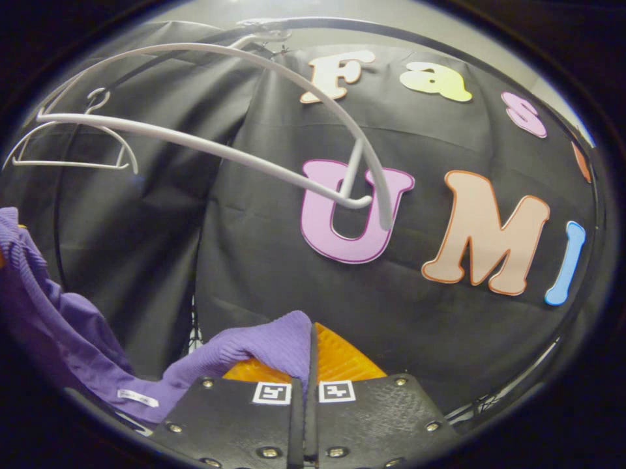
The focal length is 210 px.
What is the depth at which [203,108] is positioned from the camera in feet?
1.657

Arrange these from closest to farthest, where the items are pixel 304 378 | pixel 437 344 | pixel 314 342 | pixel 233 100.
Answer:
1. pixel 304 378
2. pixel 314 342
3. pixel 437 344
4. pixel 233 100

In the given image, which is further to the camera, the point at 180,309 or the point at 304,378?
the point at 180,309

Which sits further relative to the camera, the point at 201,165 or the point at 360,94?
the point at 201,165

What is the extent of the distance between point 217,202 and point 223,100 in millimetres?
452

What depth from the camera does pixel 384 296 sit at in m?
0.511

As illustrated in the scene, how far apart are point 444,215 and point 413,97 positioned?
1.386 feet

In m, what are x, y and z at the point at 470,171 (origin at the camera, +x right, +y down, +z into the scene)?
(0.397, -0.181, 0.387)

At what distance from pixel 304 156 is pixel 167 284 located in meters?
0.703

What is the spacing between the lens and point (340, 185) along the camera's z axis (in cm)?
55.0

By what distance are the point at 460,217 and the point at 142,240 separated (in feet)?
2.984

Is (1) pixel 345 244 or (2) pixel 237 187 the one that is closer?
(1) pixel 345 244

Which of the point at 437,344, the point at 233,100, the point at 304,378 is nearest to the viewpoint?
the point at 304,378

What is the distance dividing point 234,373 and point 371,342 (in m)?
0.562

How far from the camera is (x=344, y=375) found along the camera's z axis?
0.073m

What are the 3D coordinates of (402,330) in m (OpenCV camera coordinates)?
(0.253, 0.300, 0.482)

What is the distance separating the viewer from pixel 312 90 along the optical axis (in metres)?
0.124

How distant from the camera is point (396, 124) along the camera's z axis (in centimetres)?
46.4

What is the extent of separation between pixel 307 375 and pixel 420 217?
18.89 inches

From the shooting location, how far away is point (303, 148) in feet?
1.917

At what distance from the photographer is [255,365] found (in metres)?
0.084

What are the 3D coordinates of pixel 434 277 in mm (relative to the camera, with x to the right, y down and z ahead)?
(307, 121, 448)

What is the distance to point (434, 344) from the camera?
437 mm
